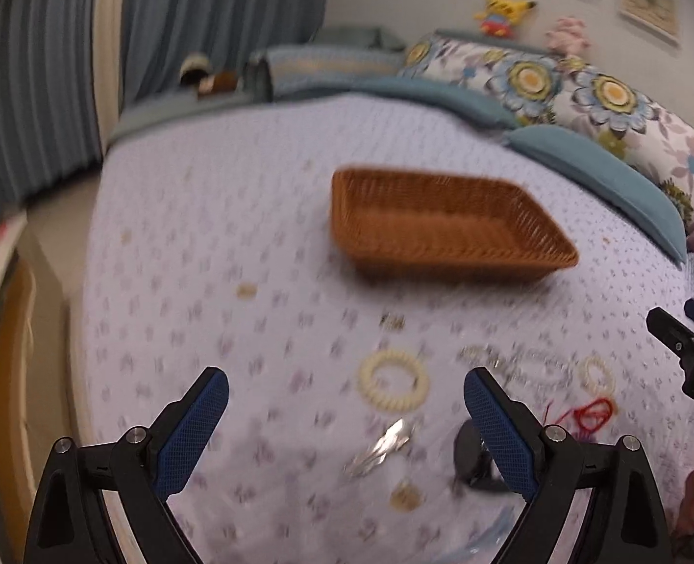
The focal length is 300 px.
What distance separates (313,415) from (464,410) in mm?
115

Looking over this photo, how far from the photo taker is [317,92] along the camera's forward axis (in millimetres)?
1024

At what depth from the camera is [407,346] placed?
0.820ft

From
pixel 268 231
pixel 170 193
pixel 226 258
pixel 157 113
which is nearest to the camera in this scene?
pixel 226 258

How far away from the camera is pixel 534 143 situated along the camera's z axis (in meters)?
0.668

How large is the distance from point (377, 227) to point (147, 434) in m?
0.342

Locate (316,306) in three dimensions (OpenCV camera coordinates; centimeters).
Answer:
(-2.8, 2.2, 27.4)

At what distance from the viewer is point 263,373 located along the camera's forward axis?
218 mm

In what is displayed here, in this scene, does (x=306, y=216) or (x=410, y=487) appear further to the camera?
(x=306, y=216)

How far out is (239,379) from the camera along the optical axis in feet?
0.694

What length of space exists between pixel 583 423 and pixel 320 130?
30.33 inches

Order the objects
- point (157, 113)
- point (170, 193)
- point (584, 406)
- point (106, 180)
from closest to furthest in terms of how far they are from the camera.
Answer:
point (584, 406) → point (170, 193) → point (106, 180) → point (157, 113)

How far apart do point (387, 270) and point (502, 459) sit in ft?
0.755

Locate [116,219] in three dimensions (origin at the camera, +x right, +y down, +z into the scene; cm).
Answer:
(-35.3, -9.6, 35.9)

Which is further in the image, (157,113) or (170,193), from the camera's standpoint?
(157,113)

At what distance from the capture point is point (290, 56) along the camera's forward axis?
3.048ft

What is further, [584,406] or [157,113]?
[157,113]

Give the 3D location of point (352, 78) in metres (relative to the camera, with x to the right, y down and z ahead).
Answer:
(0.020, -0.831, 1.039)

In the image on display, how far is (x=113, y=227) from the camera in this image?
346 mm

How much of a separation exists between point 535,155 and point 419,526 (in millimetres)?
885

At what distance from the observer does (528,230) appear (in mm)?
369

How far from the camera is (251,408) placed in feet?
0.639

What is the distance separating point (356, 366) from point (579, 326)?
26.4 cm
